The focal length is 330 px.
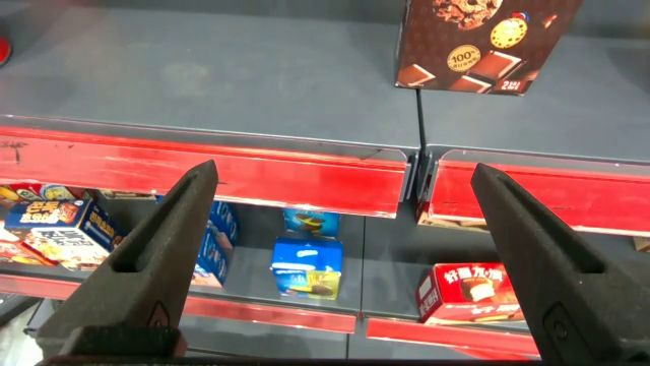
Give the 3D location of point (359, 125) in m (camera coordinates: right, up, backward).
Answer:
(0.023, 0.038, -0.212)

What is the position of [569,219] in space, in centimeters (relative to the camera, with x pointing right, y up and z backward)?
(15.3, -2.1, -20.6)

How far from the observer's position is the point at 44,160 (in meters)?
0.22

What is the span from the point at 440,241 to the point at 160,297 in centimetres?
57.5

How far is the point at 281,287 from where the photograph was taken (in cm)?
50.1

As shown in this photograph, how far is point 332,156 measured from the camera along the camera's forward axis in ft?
0.66

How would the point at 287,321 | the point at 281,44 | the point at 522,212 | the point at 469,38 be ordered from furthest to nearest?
the point at 287,321 > the point at 281,44 > the point at 469,38 > the point at 522,212

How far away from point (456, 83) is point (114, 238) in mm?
531

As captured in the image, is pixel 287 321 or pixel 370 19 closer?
pixel 370 19

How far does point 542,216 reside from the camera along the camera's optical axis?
0.302 ft

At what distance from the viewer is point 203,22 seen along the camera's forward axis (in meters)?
0.28

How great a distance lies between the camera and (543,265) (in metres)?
0.08

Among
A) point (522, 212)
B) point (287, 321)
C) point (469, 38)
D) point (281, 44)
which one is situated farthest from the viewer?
point (287, 321)

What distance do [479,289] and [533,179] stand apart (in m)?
0.30

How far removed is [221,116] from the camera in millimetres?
218

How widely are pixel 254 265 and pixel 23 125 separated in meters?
0.40

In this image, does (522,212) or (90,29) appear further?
(90,29)

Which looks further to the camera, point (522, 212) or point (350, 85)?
point (350, 85)

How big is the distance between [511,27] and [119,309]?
0.22m

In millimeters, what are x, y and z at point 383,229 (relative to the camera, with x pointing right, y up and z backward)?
(110, -80, -608)

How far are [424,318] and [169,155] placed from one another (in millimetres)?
449

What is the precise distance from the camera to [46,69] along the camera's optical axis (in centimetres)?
25.0

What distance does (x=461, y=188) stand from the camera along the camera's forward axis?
202 mm
